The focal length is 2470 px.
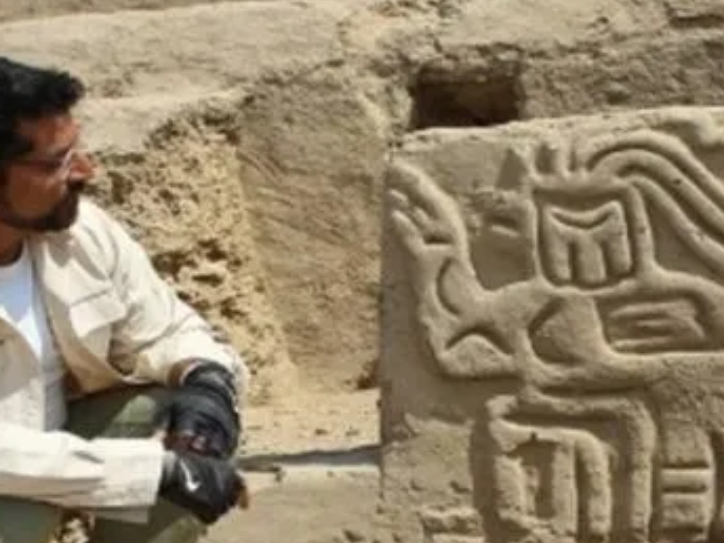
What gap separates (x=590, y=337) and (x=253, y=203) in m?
2.24

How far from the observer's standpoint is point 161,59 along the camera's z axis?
7.23 m

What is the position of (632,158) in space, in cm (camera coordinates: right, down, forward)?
(52, -22, 490)

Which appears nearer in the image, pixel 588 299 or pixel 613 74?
pixel 588 299

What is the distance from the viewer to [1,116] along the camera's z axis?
4242 millimetres

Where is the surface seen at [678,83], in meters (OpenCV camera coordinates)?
(0.87, -0.52, 6.97)

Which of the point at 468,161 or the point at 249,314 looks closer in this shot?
the point at 468,161

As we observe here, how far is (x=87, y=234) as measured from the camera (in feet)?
14.7

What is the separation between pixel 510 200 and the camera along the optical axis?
4898mm

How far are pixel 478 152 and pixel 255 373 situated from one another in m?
2.03

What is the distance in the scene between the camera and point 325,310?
22.9 feet

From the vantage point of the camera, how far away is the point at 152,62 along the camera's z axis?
23.7 feet

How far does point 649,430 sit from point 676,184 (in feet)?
1.58

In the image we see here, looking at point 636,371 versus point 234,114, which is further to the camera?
point 234,114

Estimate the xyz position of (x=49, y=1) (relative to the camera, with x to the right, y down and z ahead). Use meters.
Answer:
(-1.07, -0.93, 8.45)

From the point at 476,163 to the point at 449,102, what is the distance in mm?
2272

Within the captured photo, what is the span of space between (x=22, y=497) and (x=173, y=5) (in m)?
4.32

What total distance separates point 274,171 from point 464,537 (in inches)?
89.2

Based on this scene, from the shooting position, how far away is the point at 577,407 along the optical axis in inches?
193

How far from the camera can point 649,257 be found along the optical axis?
4.88m

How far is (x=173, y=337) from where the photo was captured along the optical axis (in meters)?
4.59
